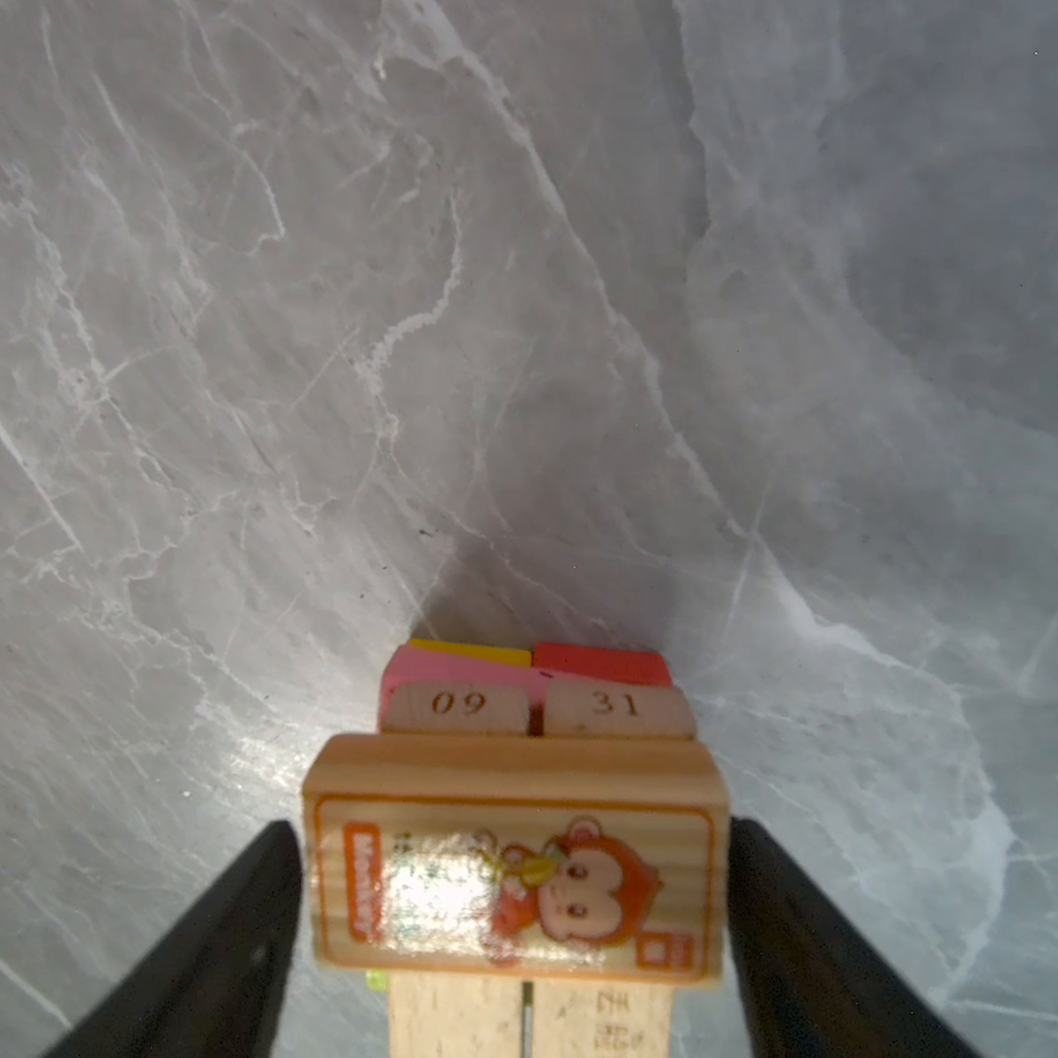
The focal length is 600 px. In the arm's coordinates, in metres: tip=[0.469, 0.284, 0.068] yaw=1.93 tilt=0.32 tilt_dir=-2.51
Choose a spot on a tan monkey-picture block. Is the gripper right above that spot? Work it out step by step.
Tan monkey-picture block: pixel (513, 878)
Spot straight below the gripper: (506, 852)
Offset right in the picture ≈ 0.001 m
Offset up in the picture ≈ 0.004 m
Picture right, in the arm's axes = (cos(yaw), sin(yaw)) = (cos(1.93), sin(1.93)) = (-0.352, 0.936)
Picture up, in the arm's axes = (-sin(yaw), cos(yaw)) = (-0.936, -0.352)
Move = offset right × picture right + offset up × picture up = 0.001 × (-0.352, 0.936) + 0.004 × (-0.936, -0.352) = (-0.004, 0.000) m
Target = tip + move = (0.469, 0.284) + (-0.004, 0.000) = (0.465, 0.284) m
Distance to move = √((-0.004)² + 0.000²) = 0.004 m
Lined up (within 0.02 m)? 0.004 < 0.02, so yes
